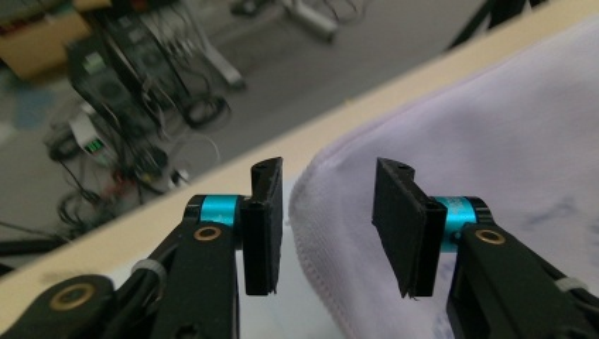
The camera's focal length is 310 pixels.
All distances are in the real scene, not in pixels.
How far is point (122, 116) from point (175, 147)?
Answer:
Approximately 0.27 meters.
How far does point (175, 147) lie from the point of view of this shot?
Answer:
Approximately 1.34 meters.
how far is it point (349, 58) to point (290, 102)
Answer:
Around 0.38 meters, point to point.
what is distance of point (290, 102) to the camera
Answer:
Roughly 1.37 meters.
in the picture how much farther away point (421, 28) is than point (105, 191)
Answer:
The gap is 0.23 meters.
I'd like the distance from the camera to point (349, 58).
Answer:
It's 1.48 meters away.
